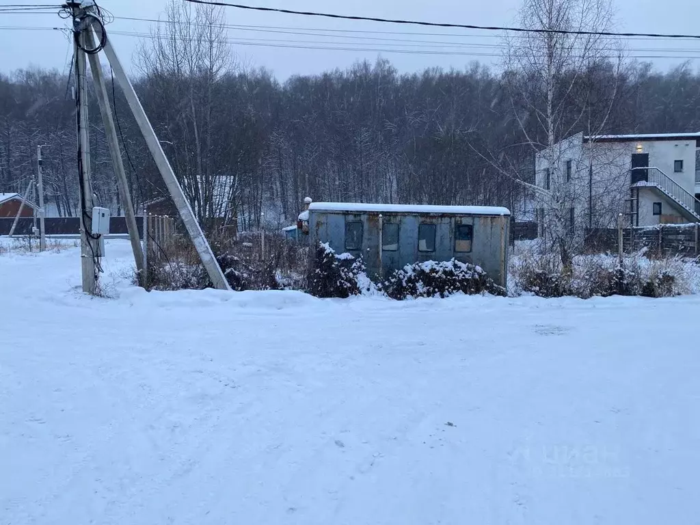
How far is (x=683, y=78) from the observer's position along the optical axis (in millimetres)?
57750

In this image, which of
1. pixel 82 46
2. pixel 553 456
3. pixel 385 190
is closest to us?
pixel 553 456

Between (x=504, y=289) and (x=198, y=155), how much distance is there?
19.9m

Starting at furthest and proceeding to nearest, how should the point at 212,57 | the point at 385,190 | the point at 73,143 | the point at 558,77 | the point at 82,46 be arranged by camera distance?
the point at 73,143 → the point at 385,190 → the point at 212,57 → the point at 558,77 → the point at 82,46

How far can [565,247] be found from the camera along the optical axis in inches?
618

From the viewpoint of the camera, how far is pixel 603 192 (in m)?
19.1

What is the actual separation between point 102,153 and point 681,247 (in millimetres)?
57067

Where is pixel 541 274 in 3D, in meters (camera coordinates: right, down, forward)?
(4.57, 0.29, 12.08)

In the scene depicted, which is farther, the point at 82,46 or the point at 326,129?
the point at 326,129

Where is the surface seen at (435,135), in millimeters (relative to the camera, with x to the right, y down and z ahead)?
(7976, -11790, 46969)

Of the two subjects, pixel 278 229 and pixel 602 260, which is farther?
pixel 278 229

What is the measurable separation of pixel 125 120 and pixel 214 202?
21646 millimetres

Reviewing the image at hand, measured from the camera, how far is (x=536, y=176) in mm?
23172

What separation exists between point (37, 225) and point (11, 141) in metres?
24.5

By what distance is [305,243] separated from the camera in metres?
13.1

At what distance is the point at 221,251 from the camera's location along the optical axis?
542 inches

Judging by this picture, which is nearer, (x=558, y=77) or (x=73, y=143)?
(x=558, y=77)

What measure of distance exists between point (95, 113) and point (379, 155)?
28381 millimetres

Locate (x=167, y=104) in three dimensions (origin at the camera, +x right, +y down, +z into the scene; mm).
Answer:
(-10056, -8703, 27781)

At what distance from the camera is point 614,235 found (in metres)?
19.8

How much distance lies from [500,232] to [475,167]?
29.1 m

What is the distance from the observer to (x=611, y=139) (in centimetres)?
2206

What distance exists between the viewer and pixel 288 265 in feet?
41.9
